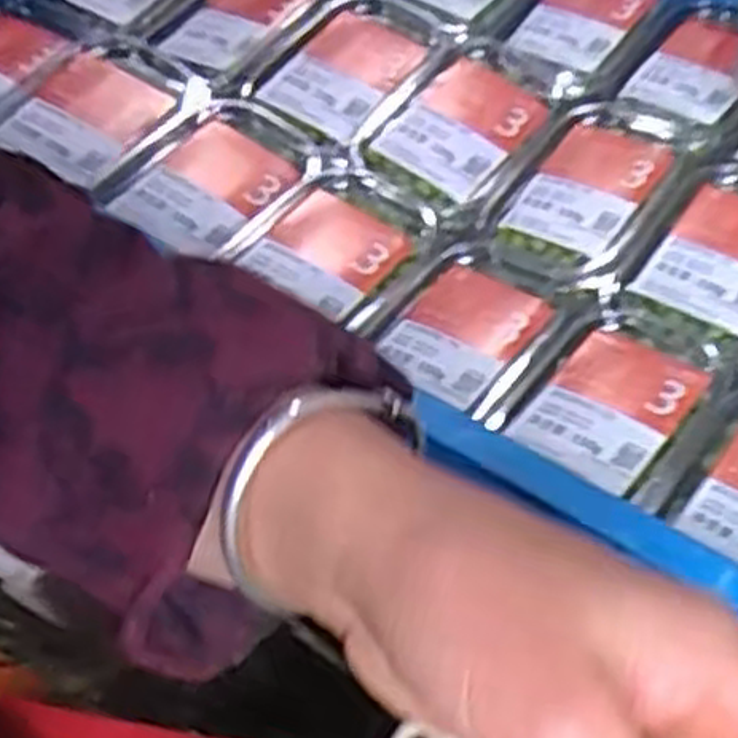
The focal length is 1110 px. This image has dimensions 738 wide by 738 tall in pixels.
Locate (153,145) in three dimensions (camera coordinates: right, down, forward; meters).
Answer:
(-0.108, -0.114, 0.612)

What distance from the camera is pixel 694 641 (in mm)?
221

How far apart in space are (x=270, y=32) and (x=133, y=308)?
1.357 ft

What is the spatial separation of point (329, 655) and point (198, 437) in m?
0.510

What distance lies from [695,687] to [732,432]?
267mm

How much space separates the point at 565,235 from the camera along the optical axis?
55.6 centimetres

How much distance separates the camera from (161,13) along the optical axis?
2.286 feet

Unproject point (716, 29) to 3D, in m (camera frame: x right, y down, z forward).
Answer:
(0.202, -0.196, 0.639)

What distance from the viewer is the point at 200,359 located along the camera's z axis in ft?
0.902

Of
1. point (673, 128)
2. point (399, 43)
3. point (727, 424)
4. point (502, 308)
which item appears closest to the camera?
point (727, 424)

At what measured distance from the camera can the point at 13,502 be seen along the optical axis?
306mm

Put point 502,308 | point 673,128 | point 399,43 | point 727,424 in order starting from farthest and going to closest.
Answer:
point 399,43, point 673,128, point 502,308, point 727,424

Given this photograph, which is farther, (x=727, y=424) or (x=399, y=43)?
(x=399, y=43)

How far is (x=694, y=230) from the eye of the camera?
554 millimetres

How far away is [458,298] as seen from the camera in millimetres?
535

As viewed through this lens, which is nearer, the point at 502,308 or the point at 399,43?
the point at 502,308

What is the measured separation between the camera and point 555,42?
654 mm

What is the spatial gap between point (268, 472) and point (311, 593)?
30mm

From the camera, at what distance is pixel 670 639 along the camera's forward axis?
0.719ft

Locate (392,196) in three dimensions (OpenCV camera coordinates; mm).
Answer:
(14, -86, 577)

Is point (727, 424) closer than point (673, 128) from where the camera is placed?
Yes

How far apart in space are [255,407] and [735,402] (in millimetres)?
284

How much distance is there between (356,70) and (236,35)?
72 mm
